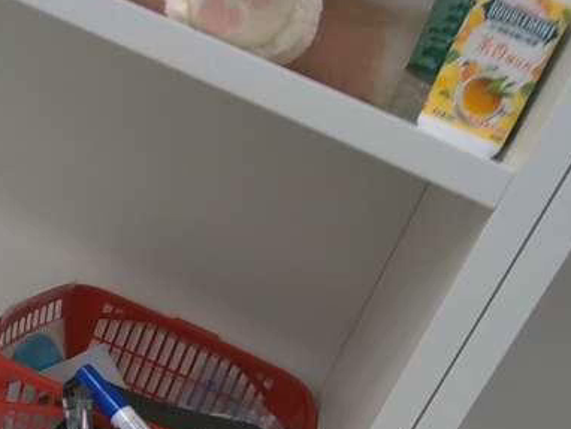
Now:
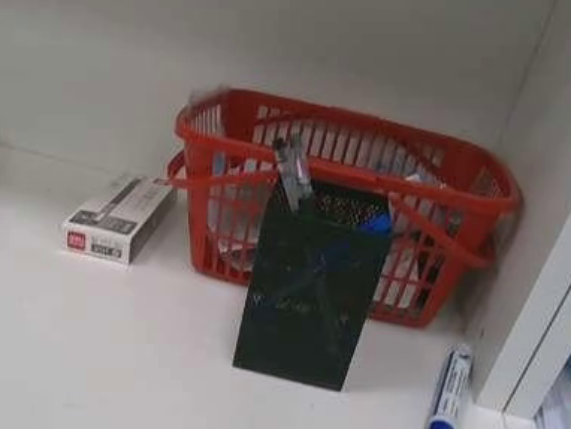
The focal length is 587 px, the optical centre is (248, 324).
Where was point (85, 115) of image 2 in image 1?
out of view
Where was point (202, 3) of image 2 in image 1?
[67, 199]
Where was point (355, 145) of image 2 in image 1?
[192, 356]
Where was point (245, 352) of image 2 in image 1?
out of view
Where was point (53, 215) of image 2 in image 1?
out of view
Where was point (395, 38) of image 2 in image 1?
[240, 270]
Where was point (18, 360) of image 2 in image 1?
out of view
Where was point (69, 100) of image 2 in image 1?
out of view
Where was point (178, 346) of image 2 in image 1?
out of view
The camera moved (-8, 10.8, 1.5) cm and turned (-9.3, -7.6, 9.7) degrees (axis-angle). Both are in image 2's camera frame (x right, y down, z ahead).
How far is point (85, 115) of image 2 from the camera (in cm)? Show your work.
Same point in image 1: out of view, so can't triangulate
Depth: about 59.5 cm
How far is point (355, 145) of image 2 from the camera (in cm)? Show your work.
Same point in image 1: (192, 356)
Lens distortion: small
Corrected for the turn = (192, 356) rotated by (9.3, 7.6, -9.7) degrees = (268, 263)
Shift in y = 263 - 145 = 118 px
Pixels from centre = 263 - 324 = -61 px
Depth = (focal length * move down - pixels from centre * move ahead) / shift = (587 * 10.8 - (-61) * 1.5) / 118 = (6339.6 - (-91.5)) / 118 = 6431.1 / 118 = 54.5 cm
